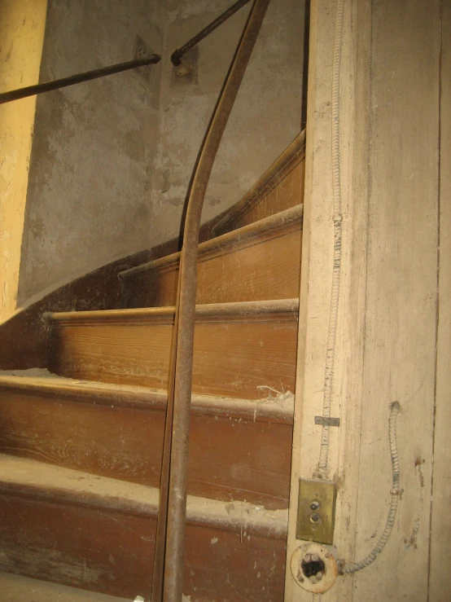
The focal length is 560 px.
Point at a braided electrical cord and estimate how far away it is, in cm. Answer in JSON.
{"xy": [393, 496], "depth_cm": 106.1}
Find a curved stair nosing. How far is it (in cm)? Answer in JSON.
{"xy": [201, 314], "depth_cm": 142.4}
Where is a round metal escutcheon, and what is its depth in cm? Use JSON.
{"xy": [314, 567], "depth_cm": 103.7}
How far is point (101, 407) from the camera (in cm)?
145.4
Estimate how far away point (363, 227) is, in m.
1.11
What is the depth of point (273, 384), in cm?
129.1
